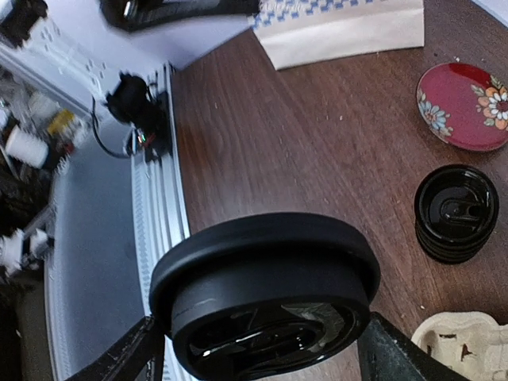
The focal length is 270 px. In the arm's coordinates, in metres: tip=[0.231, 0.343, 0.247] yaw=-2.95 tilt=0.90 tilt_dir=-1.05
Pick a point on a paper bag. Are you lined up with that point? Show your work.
Paper bag: at (298, 32)
Going straight down, the gripper lands at: (262, 332)
Error right in the image: about 0.008 m
Error up in the image: about 0.401 m
Image right, in the arm's axes = (cos(yaw), sin(yaw)) = (cos(-2.95), sin(-2.95)) = (-0.982, -0.190)
Image up, in the arm's axes = (-sin(yaw), cos(yaw)) = (0.190, -0.982)
Move = error right * image right + error up * image up = 0.008 * (-0.982, -0.190) + 0.401 * (0.190, -0.982) = (0.068, -0.395) m
Goal = tip + move = (0.231, 0.343) + (0.068, -0.395) = (0.299, -0.052) m
Distance to move = sqrt(0.068^2 + (-0.395)^2) = 0.401 m
Lined up (within 0.02 m)? 0.401 >= 0.02, so no
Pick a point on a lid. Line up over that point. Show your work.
Lid: at (463, 101)
Going straight down, the gripper lands at: (262, 332)
Error right in the image: about 0.229 m
Error up in the image: about 0.244 m
Image right, in the arm's axes = (cos(yaw), sin(yaw)) = (cos(-2.95), sin(-2.95)) = (-0.982, -0.190)
Image up, in the arm's axes = (-sin(yaw), cos(yaw)) = (0.190, -0.982)
Move = error right * image right + error up * image up = 0.229 * (-0.982, -0.190) + 0.244 * (0.190, -0.982) = (-0.179, -0.283) m
Goal = tip + move = (0.231, 0.343) + (-0.179, -0.283) = (0.052, 0.060) m
Distance to move = sqrt((-0.179)^2 + (-0.283)^2) = 0.335 m
Already lined up (within 0.02 m)? 0.335 >= 0.02, so no
